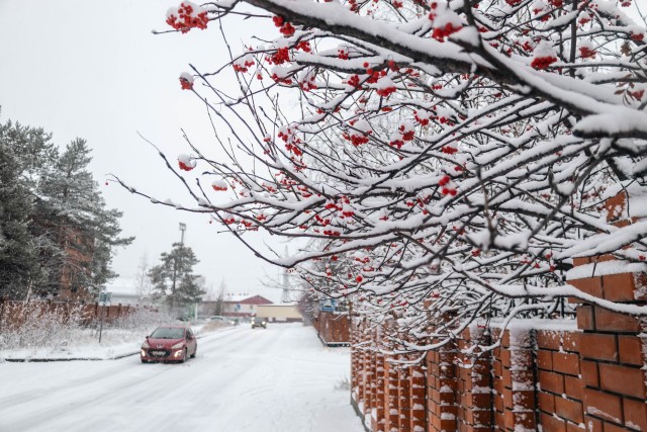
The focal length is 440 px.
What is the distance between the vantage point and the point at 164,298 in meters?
51.3

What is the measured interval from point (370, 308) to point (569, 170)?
395cm

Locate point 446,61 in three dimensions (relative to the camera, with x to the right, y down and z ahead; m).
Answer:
(0.34, -0.43, 1.23)

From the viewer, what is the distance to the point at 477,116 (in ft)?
5.18

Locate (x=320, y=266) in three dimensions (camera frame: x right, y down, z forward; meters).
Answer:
(-0.08, 1.70, 14.77)

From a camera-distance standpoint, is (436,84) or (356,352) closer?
(436,84)

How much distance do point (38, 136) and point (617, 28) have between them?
32.2 m

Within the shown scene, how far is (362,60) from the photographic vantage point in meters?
1.83

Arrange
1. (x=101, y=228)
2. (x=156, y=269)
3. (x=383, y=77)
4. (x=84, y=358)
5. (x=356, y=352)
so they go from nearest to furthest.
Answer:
1. (x=383, y=77)
2. (x=356, y=352)
3. (x=84, y=358)
4. (x=101, y=228)
5. (x=156, y=269)

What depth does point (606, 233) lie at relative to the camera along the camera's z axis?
1809 millimetres

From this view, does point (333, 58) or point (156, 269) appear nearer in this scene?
point (333, 58)

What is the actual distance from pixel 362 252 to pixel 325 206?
175cm

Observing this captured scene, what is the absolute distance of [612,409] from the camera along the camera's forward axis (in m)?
1.67

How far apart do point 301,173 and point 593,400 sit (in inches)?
70.5

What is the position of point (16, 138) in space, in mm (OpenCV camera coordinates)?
(-17260, -4379, 24719)

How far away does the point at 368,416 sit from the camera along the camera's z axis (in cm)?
709

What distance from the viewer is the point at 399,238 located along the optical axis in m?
2.05

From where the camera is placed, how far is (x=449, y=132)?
5.54ft

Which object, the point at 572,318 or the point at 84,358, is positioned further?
the point at 84,358

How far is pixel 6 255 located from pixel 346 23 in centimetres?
2440

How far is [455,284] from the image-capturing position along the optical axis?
3242mm

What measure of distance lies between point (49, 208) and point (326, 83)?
105ft

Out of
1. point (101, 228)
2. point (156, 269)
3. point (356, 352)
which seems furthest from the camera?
point (156, 269)
